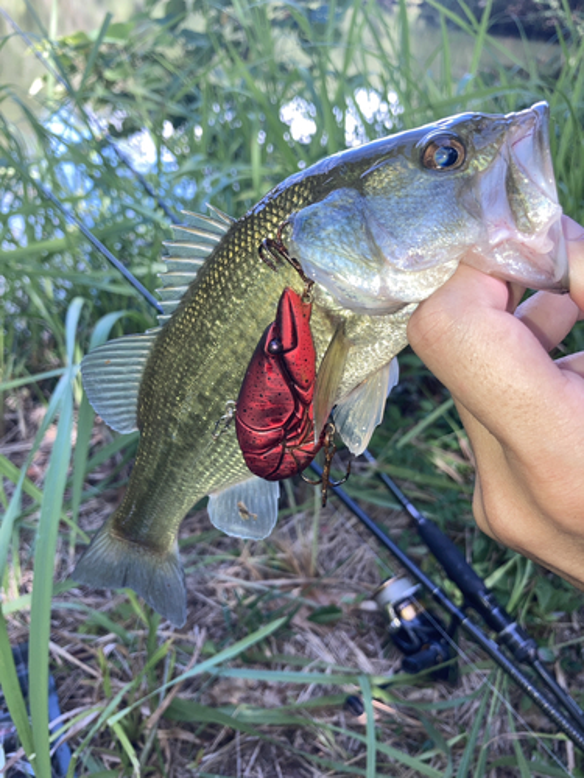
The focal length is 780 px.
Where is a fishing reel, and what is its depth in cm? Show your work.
Position in the image: (416, 629)
Endpoints: (385, 581), (450, 682)
Size in the image = √((450 - 385)² + (682 - 581)²) = 120 px
True size ≈ 9.5 cm
Distance = focal length × true size / size in the image = 780 × 9.5 / 120 = 61.8 cm
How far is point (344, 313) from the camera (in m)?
0.442
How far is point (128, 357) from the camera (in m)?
0.512
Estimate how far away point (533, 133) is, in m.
0.397
